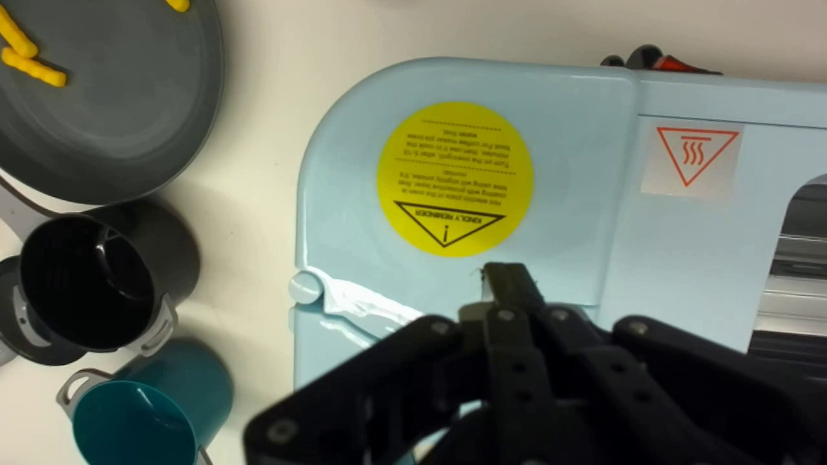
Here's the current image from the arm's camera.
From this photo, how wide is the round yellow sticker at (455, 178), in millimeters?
~65 mm.
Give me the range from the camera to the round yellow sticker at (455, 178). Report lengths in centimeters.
~19.8 cm.
